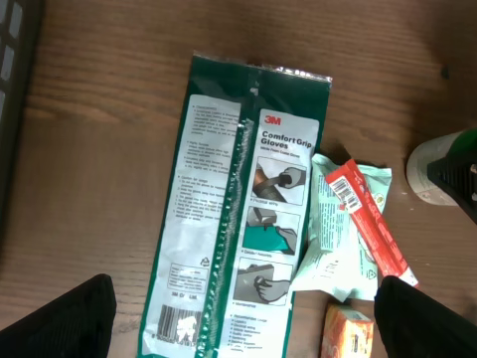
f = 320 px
Check whether the red stick packet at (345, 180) sits less than 0.3 m away from the jaw tips. Answer: Yes
